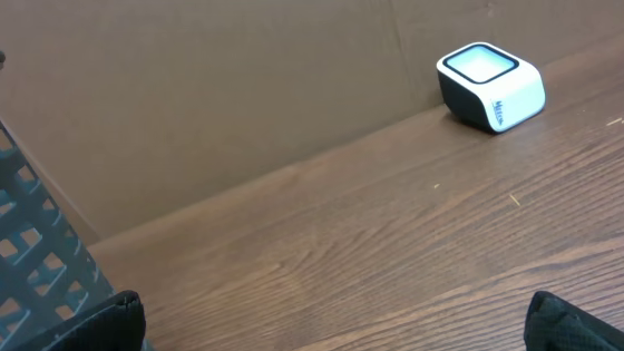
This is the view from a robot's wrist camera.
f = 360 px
the surface at (21, 26) depth ... 22.0 in
the surface at (97, 125) depth ... 24.7 in
camera-to-surface at (303, 36) distance ... 22.3 in
the surface at (21, 26) to the surface at (310, 271) straight line ... 22.3 in
the surface at (310, 271) distance from viewpoint ... 14.9 in
